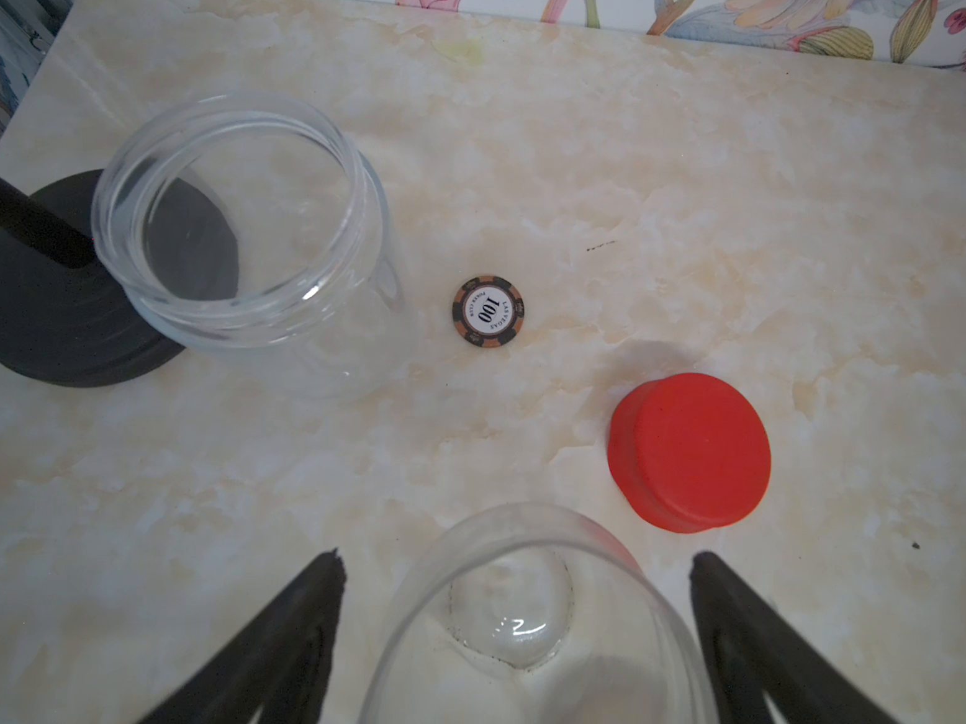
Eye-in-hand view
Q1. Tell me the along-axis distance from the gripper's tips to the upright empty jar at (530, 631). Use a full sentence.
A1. Moving straight along its axis, the tool tip reaches the level of the upright empty jar at (530, 631) after 1.9 inches.

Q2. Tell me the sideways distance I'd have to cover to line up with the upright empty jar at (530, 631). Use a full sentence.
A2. The TCP must translate sideways to align with the upright empty jar at (530, 631), by 0.2 inches to the right.

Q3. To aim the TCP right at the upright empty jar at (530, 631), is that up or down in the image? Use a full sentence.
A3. In this camera frame, the fingers aim at the upright empty jar at (530, 631) once they move down.

